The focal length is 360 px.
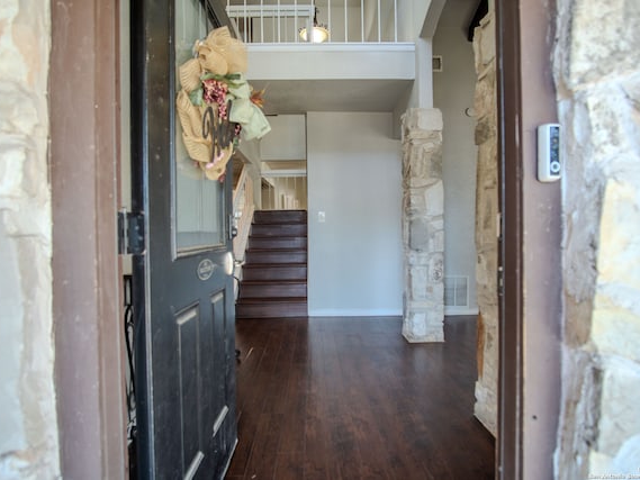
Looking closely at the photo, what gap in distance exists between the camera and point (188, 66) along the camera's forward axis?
116cm

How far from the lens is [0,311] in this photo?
712 mm

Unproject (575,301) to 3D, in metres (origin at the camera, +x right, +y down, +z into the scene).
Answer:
(0.53, 0.13, 0.74)

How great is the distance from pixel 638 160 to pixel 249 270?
14.3 feet

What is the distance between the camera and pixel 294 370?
266 cm

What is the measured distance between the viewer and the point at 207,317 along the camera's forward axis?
4.47ft

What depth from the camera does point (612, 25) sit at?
2.31 ft

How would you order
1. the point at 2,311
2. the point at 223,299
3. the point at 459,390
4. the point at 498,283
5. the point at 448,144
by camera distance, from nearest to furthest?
the point at 2,311, the point at 498,283, the point at 223,299, the point at 459,390, the point at 448,144

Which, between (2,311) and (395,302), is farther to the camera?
(395,302)

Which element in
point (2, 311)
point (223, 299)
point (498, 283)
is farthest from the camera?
point (223, 299)

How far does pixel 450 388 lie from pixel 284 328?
1968 millimetres

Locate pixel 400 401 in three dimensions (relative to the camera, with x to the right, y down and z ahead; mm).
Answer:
(491, 979, 2146)

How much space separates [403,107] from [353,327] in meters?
2.43

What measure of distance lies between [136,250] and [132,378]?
772 mm

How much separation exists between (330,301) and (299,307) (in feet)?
1.26

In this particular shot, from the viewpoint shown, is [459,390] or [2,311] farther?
[459,390]

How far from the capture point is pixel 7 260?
0.71 m

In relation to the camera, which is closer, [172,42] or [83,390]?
[83,390]

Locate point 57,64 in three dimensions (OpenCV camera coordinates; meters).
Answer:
(-0.55, -0.37, 0.76)

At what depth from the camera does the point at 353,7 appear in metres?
6.26

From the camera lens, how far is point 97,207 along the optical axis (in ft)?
2.55

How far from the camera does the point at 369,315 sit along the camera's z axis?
173 inches

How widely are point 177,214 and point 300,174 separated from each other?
16.4ft
